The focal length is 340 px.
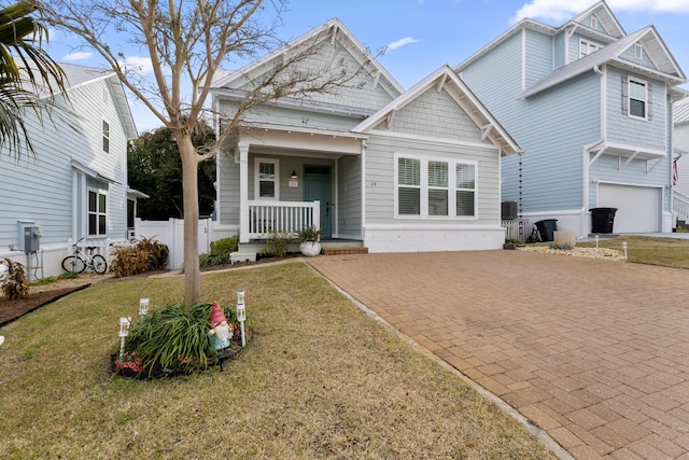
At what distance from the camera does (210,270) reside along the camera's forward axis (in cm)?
786

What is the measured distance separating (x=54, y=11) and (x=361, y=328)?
4.49m

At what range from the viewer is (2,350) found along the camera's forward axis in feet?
12.0

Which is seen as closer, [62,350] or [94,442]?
[94,442]

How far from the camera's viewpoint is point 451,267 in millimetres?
7711

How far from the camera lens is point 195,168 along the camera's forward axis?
376cm

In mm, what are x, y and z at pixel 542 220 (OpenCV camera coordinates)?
(8633, -423, 14891)

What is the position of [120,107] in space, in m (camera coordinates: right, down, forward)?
(-10.13, -5.54, 15.38)

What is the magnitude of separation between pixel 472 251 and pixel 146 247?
33.2 feet

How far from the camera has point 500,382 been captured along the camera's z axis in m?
2.76

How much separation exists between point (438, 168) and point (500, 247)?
355cm

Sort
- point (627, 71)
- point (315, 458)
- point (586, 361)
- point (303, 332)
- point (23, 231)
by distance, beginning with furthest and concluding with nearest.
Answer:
1. point (627, 71)
2. point (23, 231)
3. point (303, 332)
4. point (586, 361)
5. point (315, 458)

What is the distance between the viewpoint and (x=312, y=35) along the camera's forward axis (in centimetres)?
1124

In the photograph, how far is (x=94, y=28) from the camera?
350cm

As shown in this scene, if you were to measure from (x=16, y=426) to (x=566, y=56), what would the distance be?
2099cm

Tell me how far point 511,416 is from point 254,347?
7.68ft

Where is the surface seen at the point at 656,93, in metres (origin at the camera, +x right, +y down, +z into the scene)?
(13.61, -5.97, 14.88)

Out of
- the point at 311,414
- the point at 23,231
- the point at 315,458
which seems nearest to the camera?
the point at 315,458

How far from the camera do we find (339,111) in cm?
1196

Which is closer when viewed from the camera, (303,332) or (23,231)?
(303,332)

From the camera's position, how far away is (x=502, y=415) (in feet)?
7.68

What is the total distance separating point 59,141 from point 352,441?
12614 millimetres
